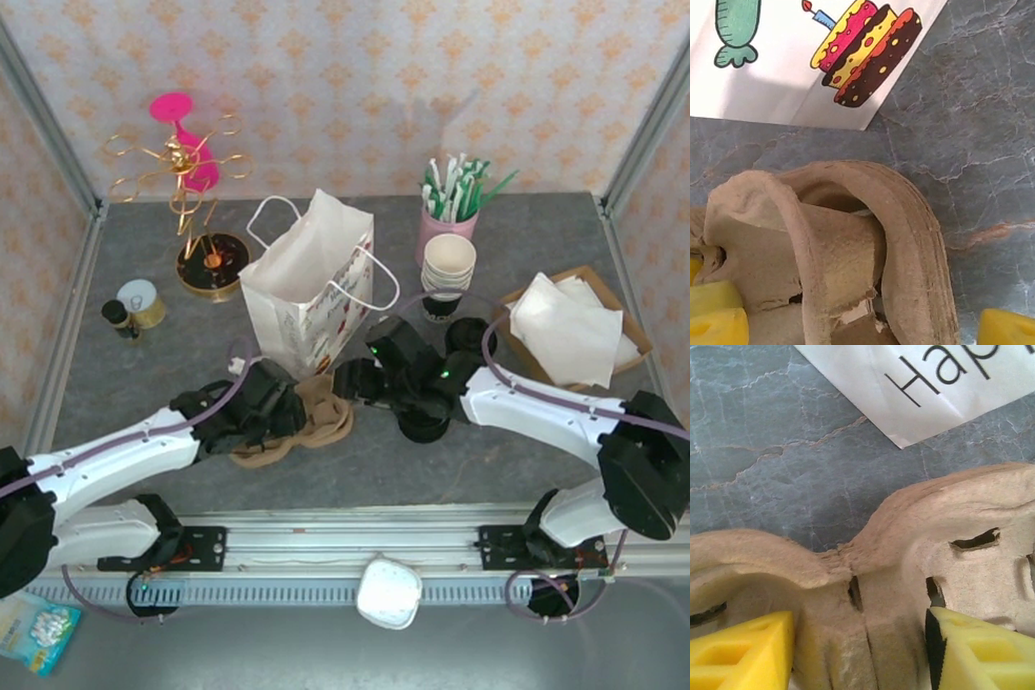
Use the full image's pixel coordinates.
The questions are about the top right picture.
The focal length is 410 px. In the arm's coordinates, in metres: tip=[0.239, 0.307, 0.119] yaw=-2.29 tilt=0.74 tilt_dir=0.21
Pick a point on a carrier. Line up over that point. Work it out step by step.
Carrier: at (837, 273)
Spot straight below the gripper: (1004, 250)
Gap right in the image: about -0.024 m
Gap up in the image: about 0.005 m (measured parallel to the ground, though from here the point appears below the landing spot)
Image right, in the arm's axes = (cos(yaw), sin(yaw)) = (cos(-2.29), sin(-2.29)) = (-0.659, -0.752)
Image up, in the arm's axes = (-sin(yaw), cos(yaw)) = (0.752, -0.659)
Move = gap right * image right + gap up * image up = -0.024 * (-0.659, -0.752) + 0.005 * (0.752, -0.659) = (0.020, 0.015) m
Goal = tip + move = (0.239, 0.307) + (0.020, 0.015) = (0.259, 0.322) m
Distance to move = sqrt(0.020^2 + 0.015^2) = 0.025 m
Lined up to begin with (within 0.02 m)? 0.025 >= 0.02, so no
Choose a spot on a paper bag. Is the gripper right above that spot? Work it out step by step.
Paper bag: at (927, 288)
Spot straight below the gripper: (1004, 250)
Gap right in the image: about -0.007 m
Gap up in the image: about -0.003 m
Image right, in the arm's axes = (cos(yaw), sin(yaw)) = (cos(-2.29), sin(-2.29)) = (-0.659, -0.752)
Image up, in the arm's axes = (-sin(yaw), cos(yaw)) = (0.752, -0.659)
Move = gap right * image right + gap up * image up = -0.007 * (-0.659, -0.752) + (-0.003) * (0.752, -0.659) = (0.002, 0.007) m
Goal = tip + move = (0.239, 0.307) + (0.002, 0.007) = (0.241, 0.314) m
Distance to move = sqrt(0.002^2 + 0.007^2) = 0.007 m
Lined up (within 0.02 m)? 0.007 < 0.02, so yes
